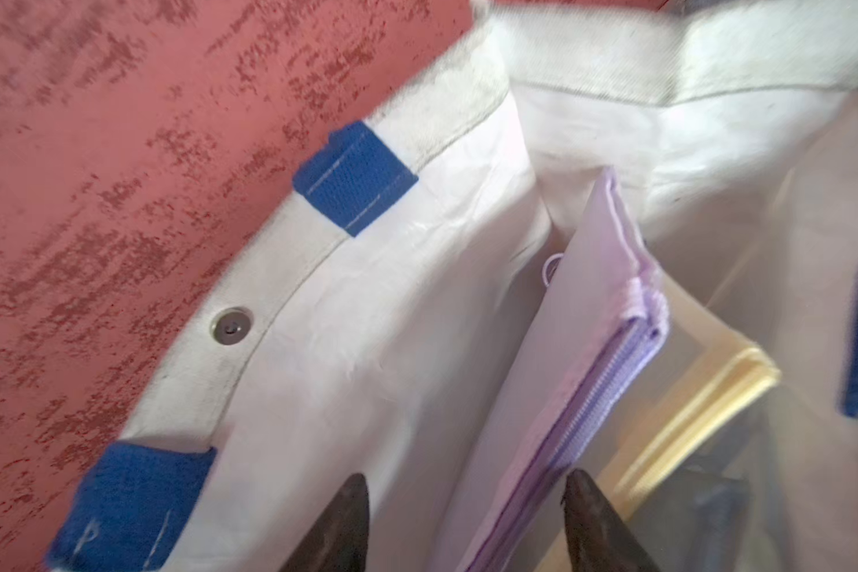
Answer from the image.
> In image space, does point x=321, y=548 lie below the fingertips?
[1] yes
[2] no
1
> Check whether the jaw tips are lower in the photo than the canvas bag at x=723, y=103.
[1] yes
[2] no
1
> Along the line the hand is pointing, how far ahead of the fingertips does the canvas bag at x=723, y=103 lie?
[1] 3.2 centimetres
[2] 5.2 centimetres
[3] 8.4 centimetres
3
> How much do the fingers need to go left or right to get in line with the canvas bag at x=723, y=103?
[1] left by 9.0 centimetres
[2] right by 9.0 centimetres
2
